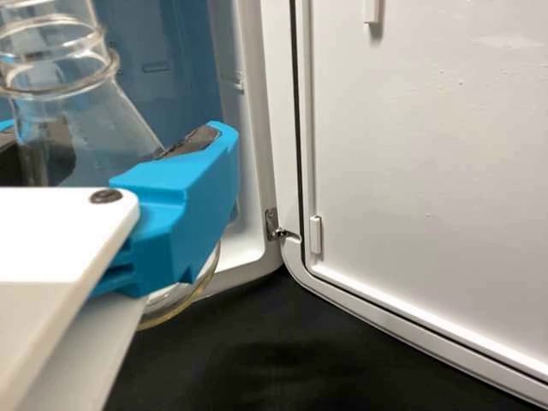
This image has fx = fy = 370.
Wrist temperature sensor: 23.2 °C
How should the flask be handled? Grip it gently and keep it upright, because glass can break easily.
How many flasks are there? There is one flask in view.
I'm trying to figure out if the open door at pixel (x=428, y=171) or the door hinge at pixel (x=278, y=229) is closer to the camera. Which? the open door
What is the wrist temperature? The wrist temperature is 23.2 °C.
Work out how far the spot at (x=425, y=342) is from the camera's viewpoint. 27.4cm
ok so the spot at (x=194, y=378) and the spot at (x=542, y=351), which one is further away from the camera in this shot the spot at (x=194, y=378)
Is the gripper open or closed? The gripper is closed around a flask.
